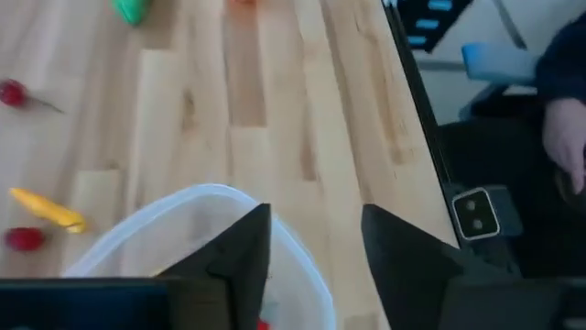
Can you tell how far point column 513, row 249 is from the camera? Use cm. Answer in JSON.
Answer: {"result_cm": 25.8}
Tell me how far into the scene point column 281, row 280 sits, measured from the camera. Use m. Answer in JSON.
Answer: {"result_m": 0.259}
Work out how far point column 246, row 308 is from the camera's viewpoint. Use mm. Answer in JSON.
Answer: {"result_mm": 74}
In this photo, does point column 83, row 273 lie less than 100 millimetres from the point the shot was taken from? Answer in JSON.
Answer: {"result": false}
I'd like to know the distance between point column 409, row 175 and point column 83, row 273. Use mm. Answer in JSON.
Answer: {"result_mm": 316}
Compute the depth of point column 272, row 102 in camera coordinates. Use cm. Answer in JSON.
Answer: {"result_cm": 33.1}
